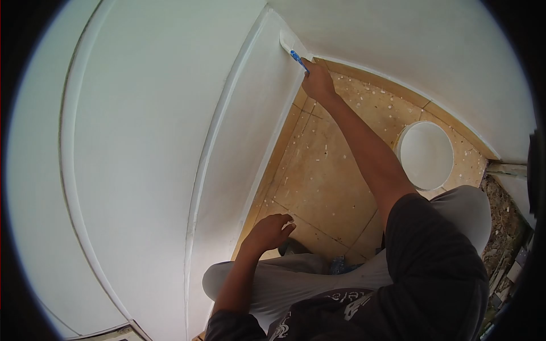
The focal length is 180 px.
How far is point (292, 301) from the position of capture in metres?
0.34

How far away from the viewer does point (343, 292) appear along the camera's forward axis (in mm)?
274

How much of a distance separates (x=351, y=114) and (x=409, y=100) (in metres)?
0.37

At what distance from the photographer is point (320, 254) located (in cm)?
66.4

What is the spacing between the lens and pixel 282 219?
1.351 ft

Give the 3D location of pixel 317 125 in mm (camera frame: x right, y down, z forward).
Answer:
(165, -188, 640)

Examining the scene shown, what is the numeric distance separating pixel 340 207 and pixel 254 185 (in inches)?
13.60

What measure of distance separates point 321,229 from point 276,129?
0.43 meters

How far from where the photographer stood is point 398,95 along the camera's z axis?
1.554ft

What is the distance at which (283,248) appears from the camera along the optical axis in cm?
70.9

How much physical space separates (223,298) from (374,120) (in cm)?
72.0

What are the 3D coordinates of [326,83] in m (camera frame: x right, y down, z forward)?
(0.122, -0.209, 0.353)

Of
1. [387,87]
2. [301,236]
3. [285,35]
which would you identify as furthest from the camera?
[301,236]

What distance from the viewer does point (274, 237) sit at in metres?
0.37

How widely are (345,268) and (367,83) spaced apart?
70.0 cm

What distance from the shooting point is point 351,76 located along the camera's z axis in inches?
21.78

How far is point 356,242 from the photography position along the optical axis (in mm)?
602

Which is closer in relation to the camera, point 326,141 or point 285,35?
point 285,35

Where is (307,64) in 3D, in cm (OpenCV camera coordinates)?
(8.6, -27.8, 37.5)

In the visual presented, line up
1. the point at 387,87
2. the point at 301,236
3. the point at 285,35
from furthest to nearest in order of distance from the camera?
the point at 301,236 > the point at 387,87 > the point at 285,35

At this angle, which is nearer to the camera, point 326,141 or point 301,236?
point 326,141

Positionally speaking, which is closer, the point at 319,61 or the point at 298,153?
the point at 319,61

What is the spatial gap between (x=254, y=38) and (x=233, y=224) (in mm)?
669
